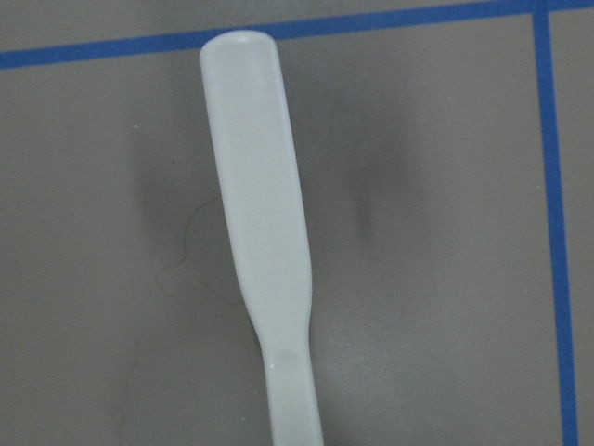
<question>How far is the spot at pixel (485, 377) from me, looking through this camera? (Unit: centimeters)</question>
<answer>27.1 centimeters</answer>
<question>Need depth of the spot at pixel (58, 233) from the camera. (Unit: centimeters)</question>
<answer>26.4 centimeters</answer>
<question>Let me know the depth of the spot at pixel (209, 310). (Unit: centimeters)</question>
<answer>26.8 centimeters</answer>
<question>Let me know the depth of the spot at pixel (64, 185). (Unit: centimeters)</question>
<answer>26.2 centimeters</answer>
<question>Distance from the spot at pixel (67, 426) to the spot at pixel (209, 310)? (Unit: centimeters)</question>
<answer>11.8 centimeters</answer>
